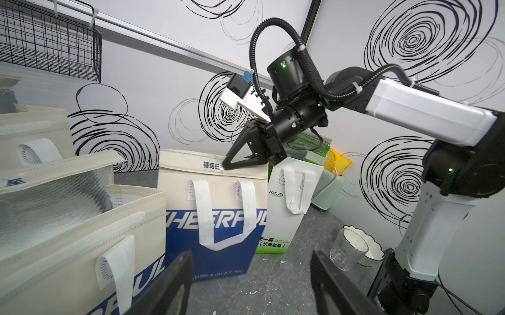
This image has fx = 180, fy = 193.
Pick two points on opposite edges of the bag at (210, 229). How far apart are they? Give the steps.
Actual span ≈ 25.6 cm
Opposite edges: (209, 279), (213, 155)
Span in the image = √((213 − 209)² + (279 − 155)²) = 124 px
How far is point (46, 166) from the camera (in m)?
0.160
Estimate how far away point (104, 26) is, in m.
0.438
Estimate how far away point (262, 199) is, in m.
0.341
